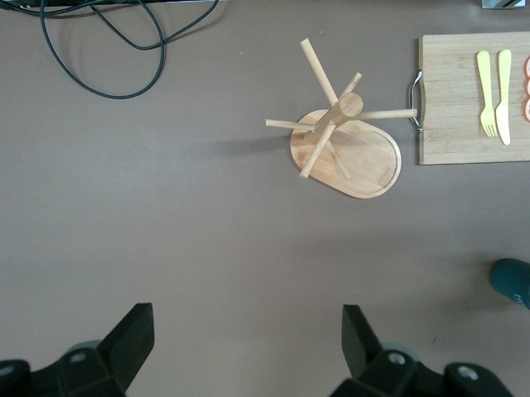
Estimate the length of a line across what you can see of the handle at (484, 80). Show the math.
True size ≈ 9.9 cm
Endpoints: (483, 50), (485, 105)
Size in pixels = √((485 - 483)² + (105 - 50)²) = 55 px
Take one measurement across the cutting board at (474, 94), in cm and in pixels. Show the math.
True size ≈ 23.7 cm
Endpoints: (474, 34), (474, 162)
Size in pixels = 162 - 34 = 128 px
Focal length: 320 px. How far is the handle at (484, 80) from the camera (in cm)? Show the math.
Distance from the camera = focal length × true size / size in pixels = 320 × 9.9 / 55 = 57.6 cm
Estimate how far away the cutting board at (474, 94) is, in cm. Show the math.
Distance from the camera = focal length × true size / size in pixels = 320 × 23.7 / 128 = 59.2 cm
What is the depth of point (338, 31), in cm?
60.1
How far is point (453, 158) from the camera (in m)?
0.61
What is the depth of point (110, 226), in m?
0.62
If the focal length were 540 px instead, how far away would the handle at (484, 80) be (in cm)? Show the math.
Distance from the camera = focal length × true size / size in pixels = 540 × 9.9 / 55 = 97.2 cm
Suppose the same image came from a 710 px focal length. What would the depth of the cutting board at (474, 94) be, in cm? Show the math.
Distance from the camera = focal length × true size / size in pixels = 710 × 23.7 / 128 = 131.5 cm
